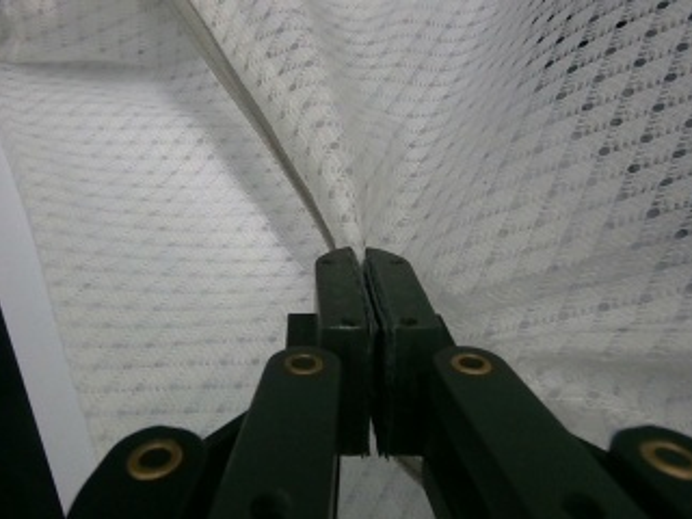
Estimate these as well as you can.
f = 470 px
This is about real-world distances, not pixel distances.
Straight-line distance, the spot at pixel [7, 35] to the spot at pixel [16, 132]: 40 millimeters.
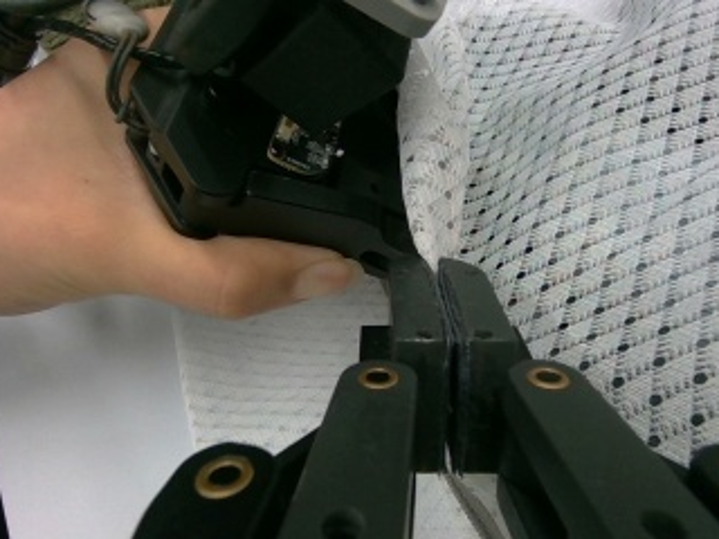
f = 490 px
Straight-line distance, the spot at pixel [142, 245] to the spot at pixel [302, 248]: 39 millimeters.
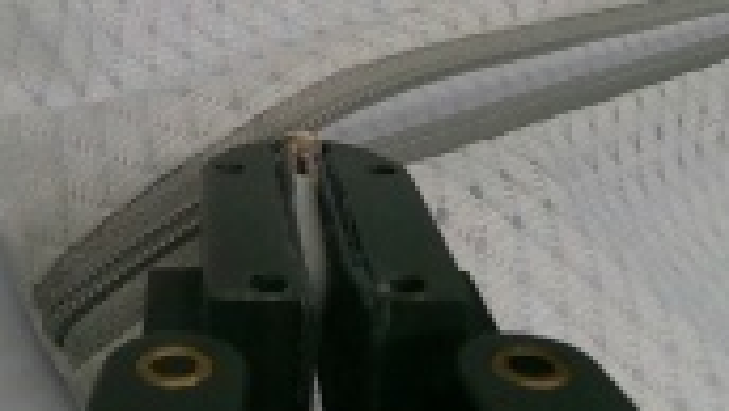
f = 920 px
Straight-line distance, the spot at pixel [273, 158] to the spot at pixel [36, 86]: 45 millimeters.
